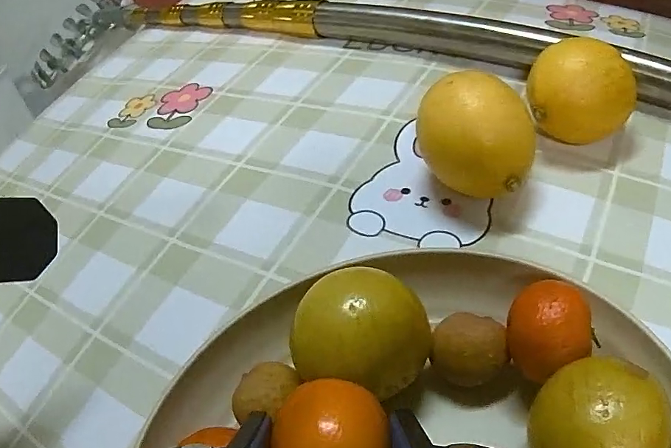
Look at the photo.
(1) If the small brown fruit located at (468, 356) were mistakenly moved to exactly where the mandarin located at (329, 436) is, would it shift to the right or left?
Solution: Left.
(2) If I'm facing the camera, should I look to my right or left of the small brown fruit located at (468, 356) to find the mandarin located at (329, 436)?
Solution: Right.
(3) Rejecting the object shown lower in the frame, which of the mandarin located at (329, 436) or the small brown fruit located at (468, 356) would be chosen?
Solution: The small brown fruit.
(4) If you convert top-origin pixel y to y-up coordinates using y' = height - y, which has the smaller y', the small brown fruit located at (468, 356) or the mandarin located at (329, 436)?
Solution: The mandarin.
